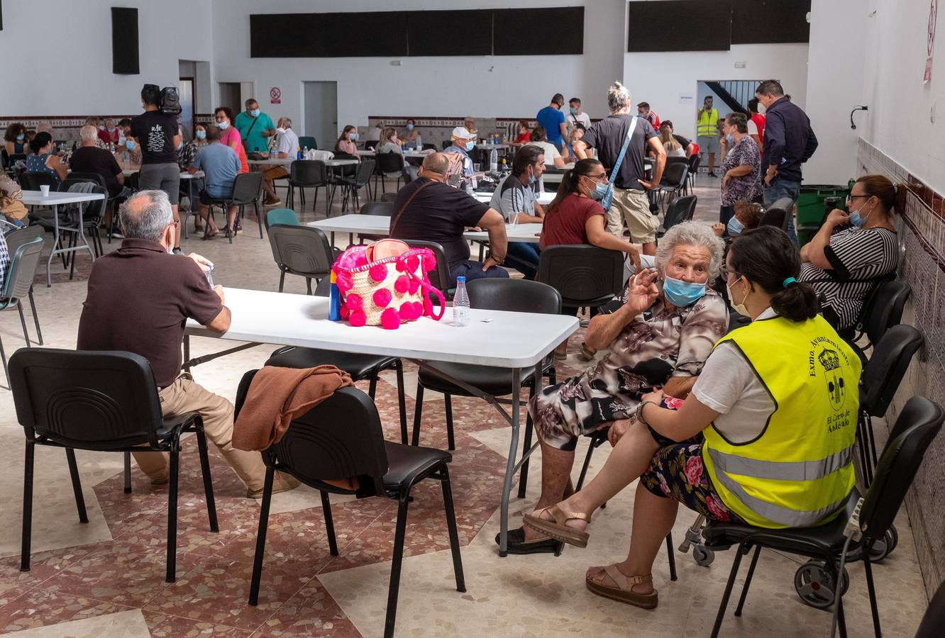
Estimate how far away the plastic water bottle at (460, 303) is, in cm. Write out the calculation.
Opposite edges: (461, 276), (461, 326)
Physical span ≈ 18.3 cm
Span in pixels = 326 - 276 = 50 px
Focal length ≈ 950 px
Depth = focal length · physical span / span in pixels = 950 · 18.3 / 50 = 347.7 cm
